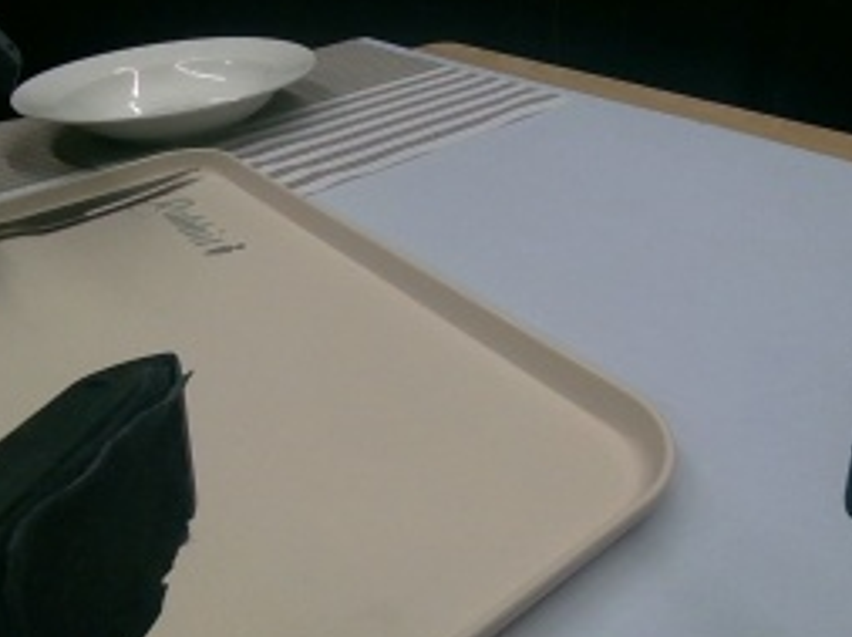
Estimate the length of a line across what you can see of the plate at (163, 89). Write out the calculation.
Physical size: about 19.5 cm
Edges: (15, 107), (300, 75)
Size in the image = sqrt((300 - 15)^2 + (107 - 75)^2) = 287 px
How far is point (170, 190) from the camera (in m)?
0.434
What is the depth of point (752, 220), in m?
0.375
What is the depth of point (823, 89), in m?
1.421
